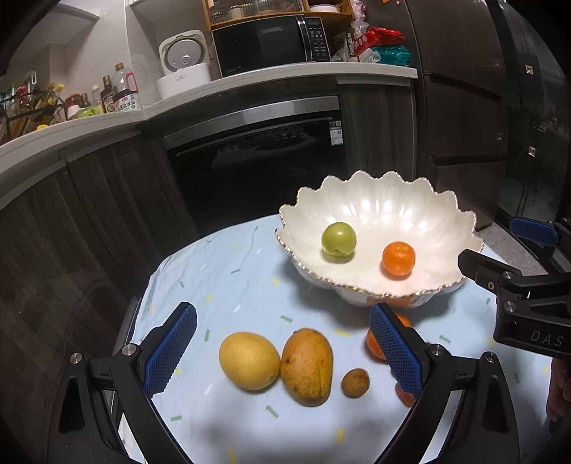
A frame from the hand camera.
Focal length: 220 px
The estimated distance from the blue cloth @ (221,286) to the mango @ (308,366) is 18 centimeters.
Between the spot at pixel (207,112) and the spot at pixel (231,191), the nearer to the camera turns out to be the spot at pixel (207,112).
The estimated depth of the blue cloth @ (221,286) from the camera is 30 centimeters.
Along the camera's viewing axis, the white scalloped bowl @ (421,214) is 31 centimeters out.
The range from the camera to the green fruit @ (338,238) is 28 centimeters.
The distance between the lens and the yellow lemon @ (249,359) is 16 centimeters.
Measured from the camera, the small brown fruit @ (355,383) is 15 centimeters away.
Of the pair the mango @ (308,366) and the small orange @ (399,258), the one farther out is the small orange.
